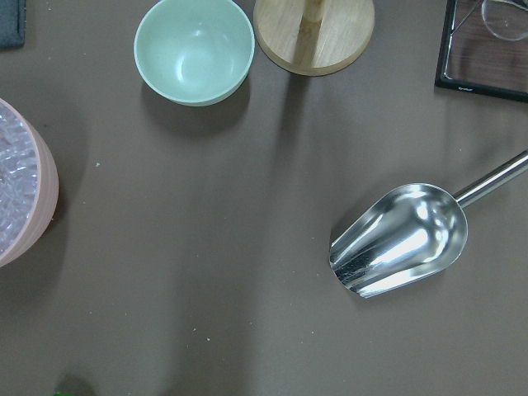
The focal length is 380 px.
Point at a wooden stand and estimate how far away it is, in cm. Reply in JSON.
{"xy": [312, 37], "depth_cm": 46.8}
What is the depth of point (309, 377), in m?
0.422
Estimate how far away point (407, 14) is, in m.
0.479
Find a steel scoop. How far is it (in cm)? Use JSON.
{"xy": [409, 237], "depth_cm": 41.3}
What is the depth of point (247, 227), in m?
0.449
